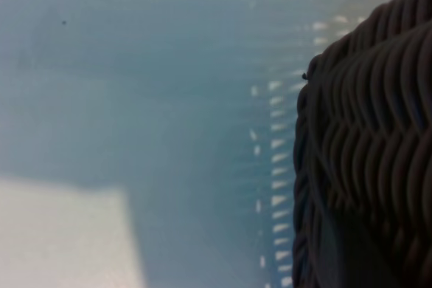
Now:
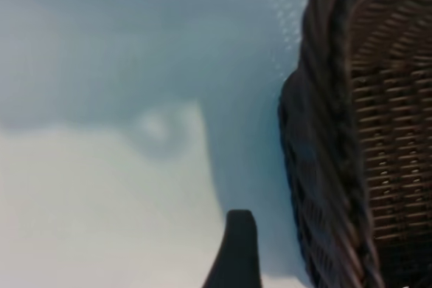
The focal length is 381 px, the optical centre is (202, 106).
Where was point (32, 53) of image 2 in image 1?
out of view
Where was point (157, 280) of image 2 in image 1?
out of view
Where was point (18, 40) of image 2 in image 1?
out of view
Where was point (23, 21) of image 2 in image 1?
out of view
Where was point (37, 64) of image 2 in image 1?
out of view
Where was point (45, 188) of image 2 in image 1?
out of view
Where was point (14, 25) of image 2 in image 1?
out of view
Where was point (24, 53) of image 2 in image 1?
out of view
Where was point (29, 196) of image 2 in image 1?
out of view
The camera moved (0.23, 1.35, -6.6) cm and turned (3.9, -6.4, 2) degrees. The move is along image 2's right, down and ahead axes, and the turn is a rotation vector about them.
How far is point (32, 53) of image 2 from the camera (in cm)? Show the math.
Match in image 1: out of view, so can't triangulate
Depth ≈ 20.3 cm
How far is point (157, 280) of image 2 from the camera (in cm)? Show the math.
Match in image 1: out of view, so can't triangulate
Depth ≈ 21.2 cm
